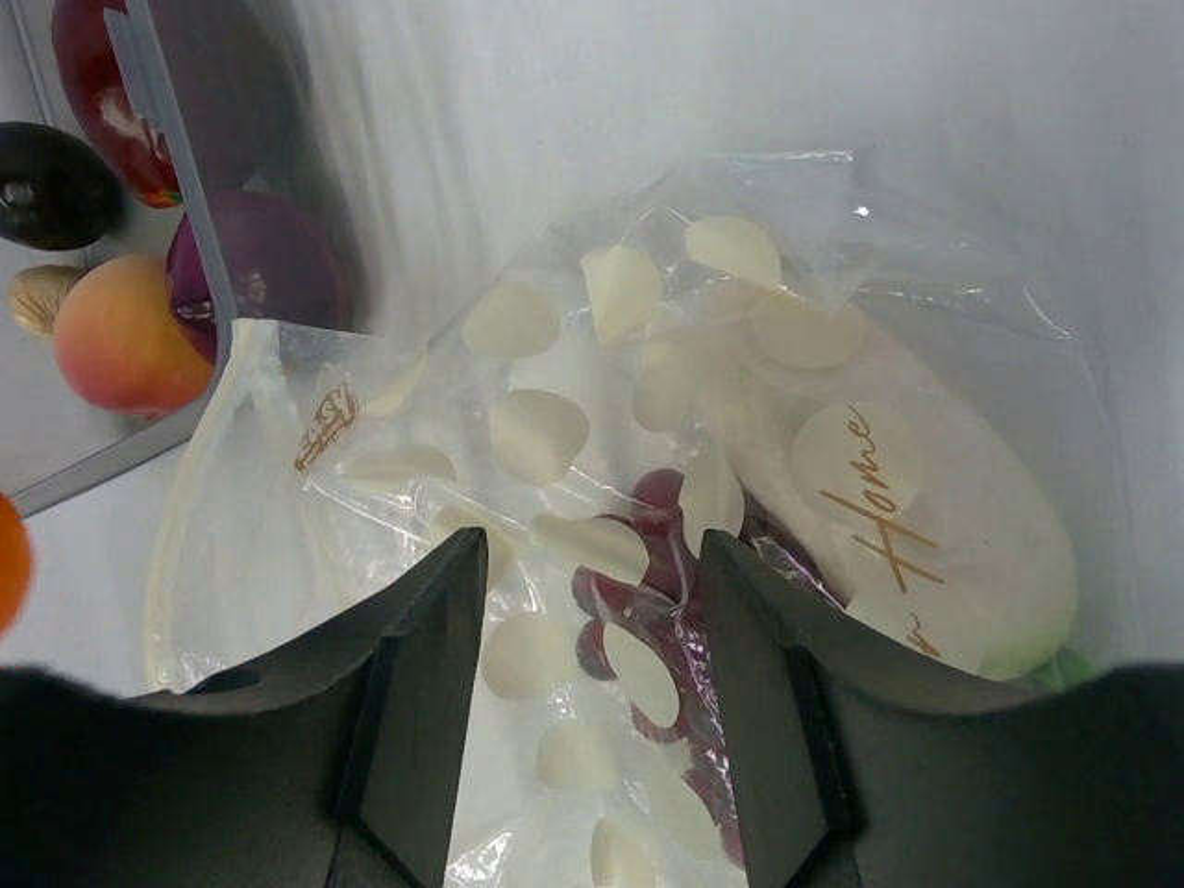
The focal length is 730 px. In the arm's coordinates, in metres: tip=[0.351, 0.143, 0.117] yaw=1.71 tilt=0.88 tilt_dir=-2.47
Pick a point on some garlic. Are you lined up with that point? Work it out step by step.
Garlic: at (39, 291)
Where the gripper would land if lowered vertically: (646, 521)
Error right in the image ≈ -0.388 m
Error up in the image ≈ 0.072 m
Image right, in the arm's axes = (cos(yaw), sin(yaw)) = (cos(1.71), sin(1.71)) = (-0.139, 0.990)
Image up, in the arm's axes = (-sin(yaw), cos(yaw)) = (-0.990, -0.139)
Move = error right × image right + error up × image up = -0.388 × (-0.139, 0.990) + 0.072 × (-0.990, -0.139) = (-0.017, -0.394) m
Goal = tip + move = (0.351, 0.143) + (-0.017, -0.394) = (0.334, -0.251) m
Length of the move = √((-0.017)² + (-0.394)²) = 0.394 m
Lined up (within 0.02 m)? 0.394 ≥ 0.02, so no
